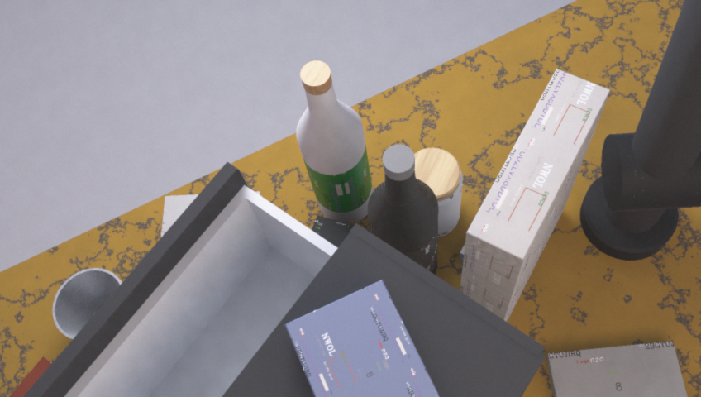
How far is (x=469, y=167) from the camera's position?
1028 mm

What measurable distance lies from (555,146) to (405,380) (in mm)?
332

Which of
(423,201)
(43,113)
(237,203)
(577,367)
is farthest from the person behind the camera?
(43,113)

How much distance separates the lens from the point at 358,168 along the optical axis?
889mm

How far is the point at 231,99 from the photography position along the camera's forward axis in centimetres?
199.5

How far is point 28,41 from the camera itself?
2.142 m

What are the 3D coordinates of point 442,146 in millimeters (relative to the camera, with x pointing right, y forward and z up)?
(127, 1045, 71)

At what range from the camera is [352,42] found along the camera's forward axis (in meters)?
2.034

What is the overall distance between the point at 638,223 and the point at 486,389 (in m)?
0.504

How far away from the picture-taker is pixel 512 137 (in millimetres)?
1040

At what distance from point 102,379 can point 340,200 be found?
44.0cm

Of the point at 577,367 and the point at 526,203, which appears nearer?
the point at 526,203

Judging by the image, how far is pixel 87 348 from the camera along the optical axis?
53.1 centimetres

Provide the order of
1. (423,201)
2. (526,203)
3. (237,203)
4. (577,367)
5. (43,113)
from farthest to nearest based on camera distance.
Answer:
(43,113) → (577,367) → (423,201) → (526,203) → (237,203)

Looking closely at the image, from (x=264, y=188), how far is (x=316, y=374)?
0.598 m

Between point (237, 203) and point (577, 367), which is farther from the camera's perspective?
point (577, 367)

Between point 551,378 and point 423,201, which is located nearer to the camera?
point 423,201

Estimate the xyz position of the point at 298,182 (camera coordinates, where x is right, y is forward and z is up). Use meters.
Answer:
(-0.072, 1.044, 0.022)

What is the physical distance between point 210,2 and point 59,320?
4.626 ft

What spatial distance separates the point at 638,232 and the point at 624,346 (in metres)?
0.142

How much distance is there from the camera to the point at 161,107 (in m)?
2.007

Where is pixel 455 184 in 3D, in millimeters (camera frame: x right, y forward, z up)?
(123, 882, 17)

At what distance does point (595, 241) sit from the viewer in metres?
0.948
